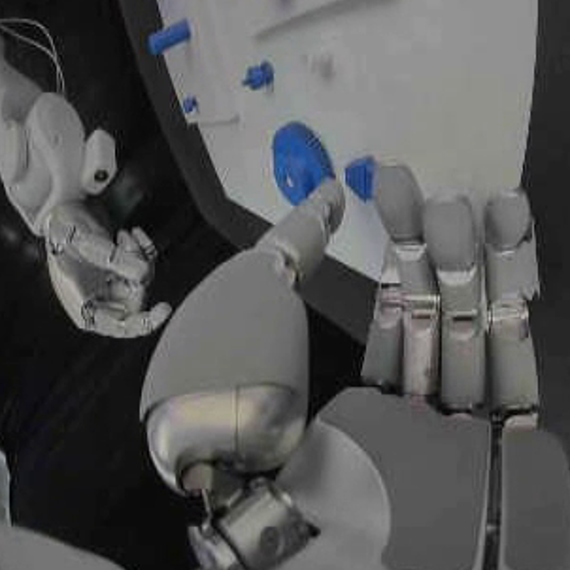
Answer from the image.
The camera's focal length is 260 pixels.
Measure the straight-line distance from the gear near column 297, row 159 to pixel column 487, row 123. [cm] Tell me briefly.
Answer:
roughly 12.2 cm
If I drew a straight line from pixel column 489, row 29 to pixel column 153, row 21, how long would it be? [cm] Tell me briefly.
Answer:
About 44.5 cm apart.
Need the closer of the gear near column 297, row 159 and pixel column 425, row 72 to the camera. Tell me briefly.
Answer:
Pixel column 425, row 72 is the nearer one.
What depth would a depth sensor at the camera report for pixel column 489, row 76? [cm] Tell me briefly.
Answer:
6.1 cm from the camera.
Would pixel column 489, row 29 be farther from the viewpoint than pixel column 153, row 21? Return a boolean.
Answer:
False
For this image, determine the depth of pixel column 487, row 123. [cm] Tell me briefly.
Answer:
7.2 cm from the camera.
